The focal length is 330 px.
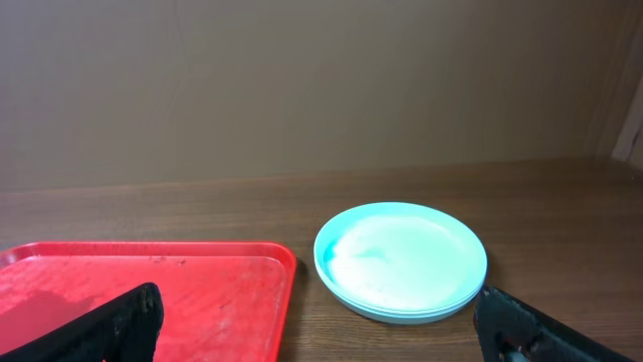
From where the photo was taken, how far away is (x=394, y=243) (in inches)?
15.87

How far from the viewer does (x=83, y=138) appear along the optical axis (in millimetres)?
608

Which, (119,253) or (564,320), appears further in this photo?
(119,253)

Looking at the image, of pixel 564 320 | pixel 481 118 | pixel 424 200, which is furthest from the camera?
pixel 481 118

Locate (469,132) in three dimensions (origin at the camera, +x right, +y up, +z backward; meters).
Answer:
(0.275, 0.086, -0.590)

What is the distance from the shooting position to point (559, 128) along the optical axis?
0.583 meters

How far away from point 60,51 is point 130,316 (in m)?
0.647

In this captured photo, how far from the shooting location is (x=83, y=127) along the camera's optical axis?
23.54 inches

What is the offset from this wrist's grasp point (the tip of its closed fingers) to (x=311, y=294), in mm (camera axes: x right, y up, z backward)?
(-7, -88, -256)

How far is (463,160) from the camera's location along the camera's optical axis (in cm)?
61.6

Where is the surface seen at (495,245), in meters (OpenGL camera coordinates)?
(0.222, -0.083, -0.405)

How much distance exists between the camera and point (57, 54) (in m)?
0.539

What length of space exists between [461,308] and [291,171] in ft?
1.292

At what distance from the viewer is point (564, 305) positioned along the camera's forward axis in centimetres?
31.6

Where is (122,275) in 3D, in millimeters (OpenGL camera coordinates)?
(-239, -116, -394)

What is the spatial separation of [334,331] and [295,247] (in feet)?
0.456

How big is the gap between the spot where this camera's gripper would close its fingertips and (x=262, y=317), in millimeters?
256

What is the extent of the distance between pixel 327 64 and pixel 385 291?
372 mm

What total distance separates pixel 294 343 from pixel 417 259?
16.6 cm

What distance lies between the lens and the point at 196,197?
1.891 ft

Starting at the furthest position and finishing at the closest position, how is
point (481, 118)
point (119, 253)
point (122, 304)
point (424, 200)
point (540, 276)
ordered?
1. point (481, 118)
2. point (424, 200)
3. point (119, 253)
4. point (540, 276)
5. point (122, 304)

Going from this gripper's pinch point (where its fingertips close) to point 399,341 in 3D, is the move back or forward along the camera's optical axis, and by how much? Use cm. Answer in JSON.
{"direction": "forward", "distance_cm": 19.8}

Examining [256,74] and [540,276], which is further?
[256,74]

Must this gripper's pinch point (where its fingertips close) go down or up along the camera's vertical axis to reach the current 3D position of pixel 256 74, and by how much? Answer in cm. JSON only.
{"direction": "up", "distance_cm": 21.2}

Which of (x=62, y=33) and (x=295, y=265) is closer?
(x=295, y=265)

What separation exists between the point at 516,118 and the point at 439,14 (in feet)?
0.765

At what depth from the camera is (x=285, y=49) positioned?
0.531 m
